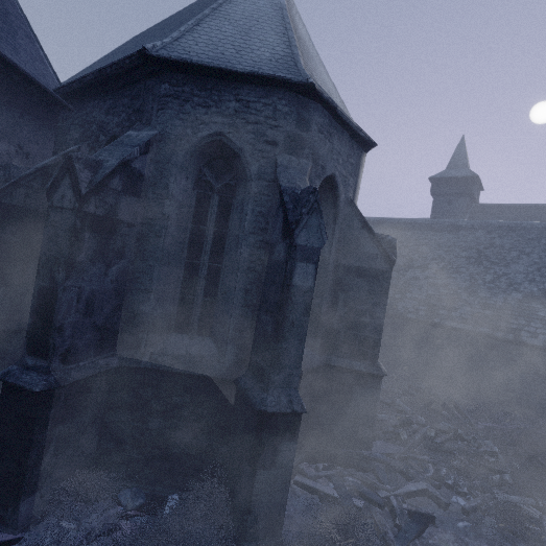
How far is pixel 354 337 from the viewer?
781 centimetres

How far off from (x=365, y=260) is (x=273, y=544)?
547 centimetres

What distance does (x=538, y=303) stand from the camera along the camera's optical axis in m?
14.5

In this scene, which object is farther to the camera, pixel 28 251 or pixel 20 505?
pixel 28 251

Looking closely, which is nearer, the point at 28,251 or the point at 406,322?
the point at 28,251

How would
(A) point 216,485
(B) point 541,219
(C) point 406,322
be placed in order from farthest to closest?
1. (B) point 541,219
2. (C) point 406,322
3. (A) point 216,485

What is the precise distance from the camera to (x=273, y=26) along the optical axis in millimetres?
6734

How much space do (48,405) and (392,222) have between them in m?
22.8

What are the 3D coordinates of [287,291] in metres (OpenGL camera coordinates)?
(0.22, -0.26, -4.93)

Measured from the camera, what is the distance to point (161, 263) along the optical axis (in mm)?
5802

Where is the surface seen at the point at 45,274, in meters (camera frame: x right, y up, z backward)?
(-3.09, 0.00, -4.62)

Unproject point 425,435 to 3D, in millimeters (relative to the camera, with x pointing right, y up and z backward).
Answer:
(4147, -4392, -9222)

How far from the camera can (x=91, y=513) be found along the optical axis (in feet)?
16.0

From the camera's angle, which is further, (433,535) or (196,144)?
(433,535)

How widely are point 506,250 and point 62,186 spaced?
20.3m

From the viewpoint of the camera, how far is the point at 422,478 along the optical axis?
7.54m

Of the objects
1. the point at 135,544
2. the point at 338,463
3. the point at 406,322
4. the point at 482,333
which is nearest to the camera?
the point at 135,544

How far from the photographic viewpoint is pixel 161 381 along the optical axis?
5.64 m

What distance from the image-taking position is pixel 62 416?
4803mm

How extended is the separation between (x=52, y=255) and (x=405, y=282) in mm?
17022

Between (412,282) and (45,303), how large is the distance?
56.1ft

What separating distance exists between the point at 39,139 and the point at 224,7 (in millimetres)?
5195

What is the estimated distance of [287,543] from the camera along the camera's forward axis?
210 inches
